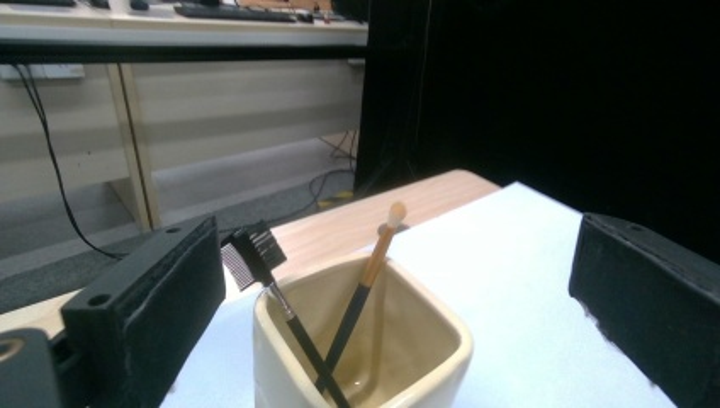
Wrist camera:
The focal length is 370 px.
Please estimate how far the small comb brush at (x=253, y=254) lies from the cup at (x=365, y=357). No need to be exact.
0.12 meters
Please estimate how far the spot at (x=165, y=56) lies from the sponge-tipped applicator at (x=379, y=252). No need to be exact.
0.82 meters
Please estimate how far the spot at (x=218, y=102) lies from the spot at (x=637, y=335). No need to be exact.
1.42 meters
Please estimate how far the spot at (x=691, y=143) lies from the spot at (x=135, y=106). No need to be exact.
1.51 meters
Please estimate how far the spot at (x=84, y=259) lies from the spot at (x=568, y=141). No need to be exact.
1.57 meters
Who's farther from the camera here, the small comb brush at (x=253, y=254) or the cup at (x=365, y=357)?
the cup
